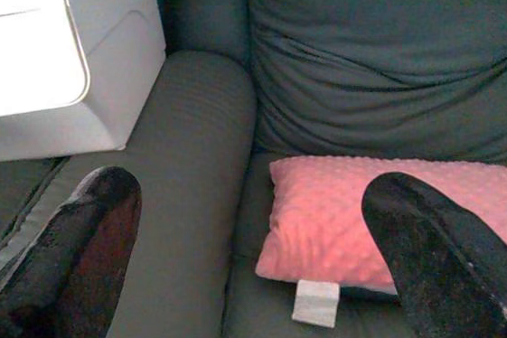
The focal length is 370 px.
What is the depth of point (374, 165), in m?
0.484
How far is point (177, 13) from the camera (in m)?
0.662
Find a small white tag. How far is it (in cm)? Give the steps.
Pixel: (315, 302)
Edges: (295, 299), (337, 306)
Size in the image = √((337 - 295)² + (306 - 299)²) = 43 px
Real size ≈ 4.5 cm
Depth = focal length · real size / size in the image = 370 · 4.5 / 43 = 38.7 cm
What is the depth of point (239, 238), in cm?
50.1
